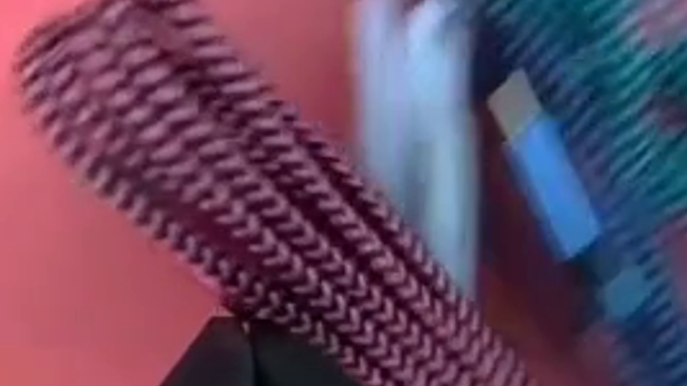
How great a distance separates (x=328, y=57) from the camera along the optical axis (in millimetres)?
131

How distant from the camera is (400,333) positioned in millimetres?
110

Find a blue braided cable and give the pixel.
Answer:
[621,117]

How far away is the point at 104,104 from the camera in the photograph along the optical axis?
0.096m

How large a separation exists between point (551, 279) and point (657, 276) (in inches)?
0.55

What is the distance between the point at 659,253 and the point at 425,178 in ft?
0.123

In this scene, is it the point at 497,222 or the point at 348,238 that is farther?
the point at 497,222

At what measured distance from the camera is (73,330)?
0.414 ft

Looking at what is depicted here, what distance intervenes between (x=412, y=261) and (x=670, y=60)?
0.050 meters

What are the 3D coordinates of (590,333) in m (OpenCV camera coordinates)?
(0.035, 0.021, 0.133)

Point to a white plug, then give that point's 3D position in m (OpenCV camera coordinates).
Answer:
(415, 91), at (0.009, -0.014, 0.118)

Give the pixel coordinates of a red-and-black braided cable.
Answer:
(219,153)

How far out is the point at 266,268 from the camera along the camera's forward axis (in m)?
0.102

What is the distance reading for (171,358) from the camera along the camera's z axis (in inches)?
5.08

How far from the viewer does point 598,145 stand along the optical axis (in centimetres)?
12.7

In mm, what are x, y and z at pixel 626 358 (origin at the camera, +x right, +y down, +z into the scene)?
(40, 24, 133)

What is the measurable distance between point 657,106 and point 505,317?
0.037m

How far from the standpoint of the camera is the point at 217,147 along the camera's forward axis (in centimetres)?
9.9

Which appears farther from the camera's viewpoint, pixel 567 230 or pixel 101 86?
pixel 567 230
